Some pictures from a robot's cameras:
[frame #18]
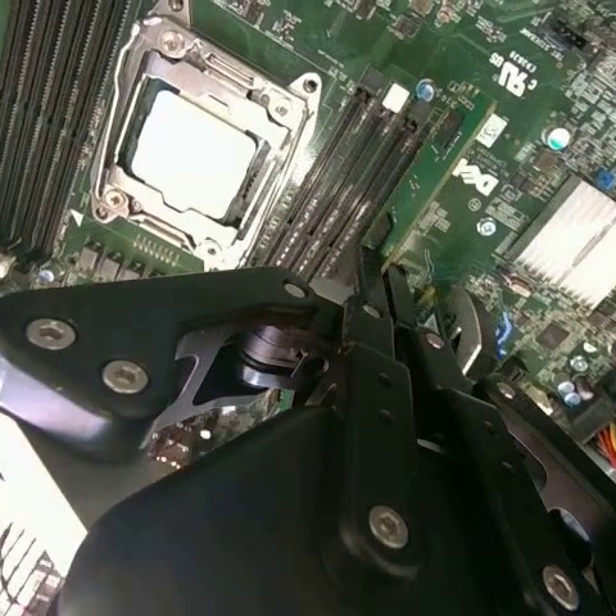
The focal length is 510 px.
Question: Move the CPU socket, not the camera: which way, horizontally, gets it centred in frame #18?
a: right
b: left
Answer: a

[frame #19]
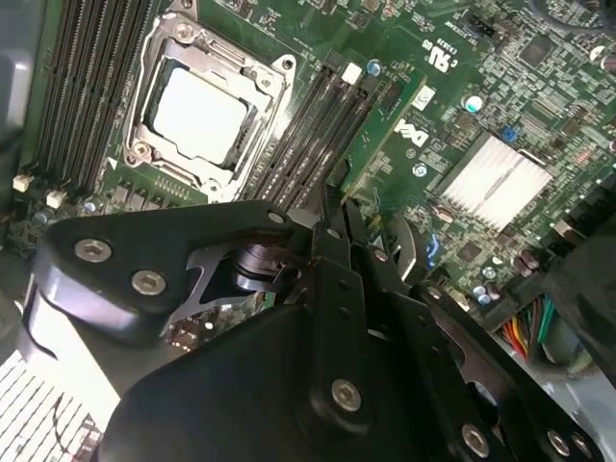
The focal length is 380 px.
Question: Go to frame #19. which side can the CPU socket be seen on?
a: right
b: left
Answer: b

